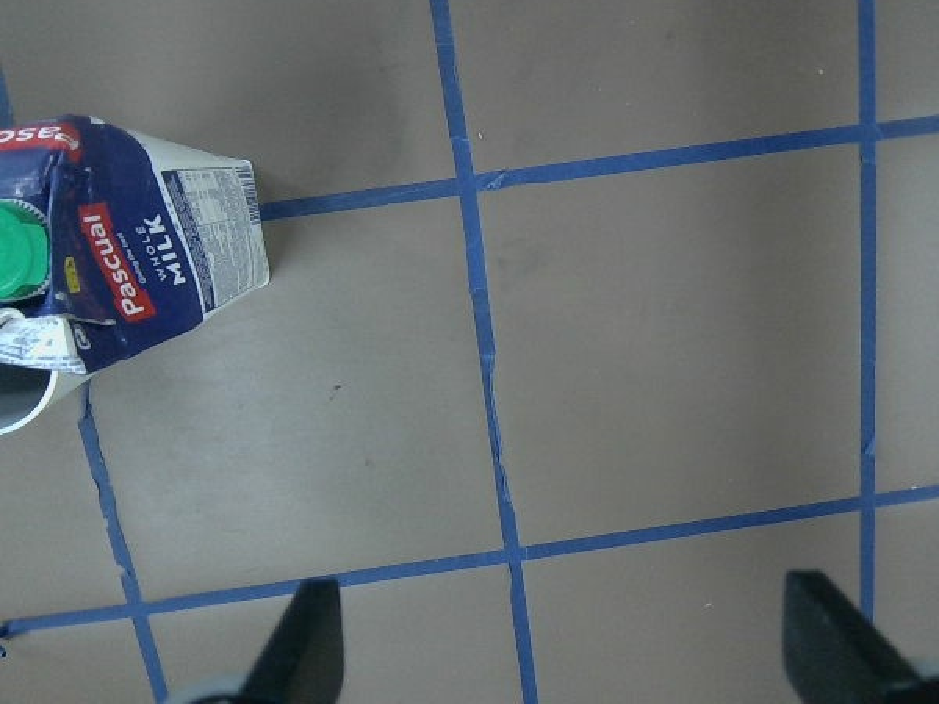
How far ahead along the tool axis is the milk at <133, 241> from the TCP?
13.0 centimetres
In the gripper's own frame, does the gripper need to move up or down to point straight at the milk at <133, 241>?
Up
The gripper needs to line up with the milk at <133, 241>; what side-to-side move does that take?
Left 15.7 centimetres
